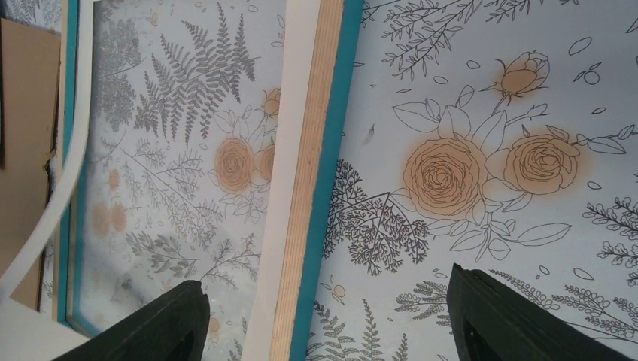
For the spot at pixel x=101, y=304 and the spot at pixel x=132, y=119, which is farther from the camera?
[1] the spot at pixel x=132, y=119 [2] the spot at pixel x=101, y=304

2

Report the point-to-point distance between the spot at pixel x=101, y=304 and the spot at pixel x=368, y=203.
[1] 34.3 cm [2] 16.4 cm [3] 3.8 cm [4] 7.9 cm

1

Need to know the nearer one: the spot at pixel x=132, y=307 or the spot at pixel x=368, y=203.
[1] the spot at pixel x=368, y=203 [2] the spot at pixel x=132, y=307

1

The spot at pixel x=211, y=127 closer than 10 cm to the lens?
[1] Yes [2] No

2

Report the depth value at the spot at pixel x=507, y=38.
[1] 6.7 cm [2] 14.3 cm

2

How far does the camera sit from the spot at pixel x=301, y=256?
[1] 28.7 cm [2] 44.8 cm [3] 69.8 cm [4] 18.4 cm

4

Distance between the spot at pixel x=507, y=38 and the spot at pixel x=132, y=307 please
[1] 37.6 cm [2] 25.1 cm

1

How far is the spot at pixel x=132, y=119 from the spot at pixel x=211, y=127?
[1] 18.0 cm [2] 28.4 cm [3] 11.4 cm

3

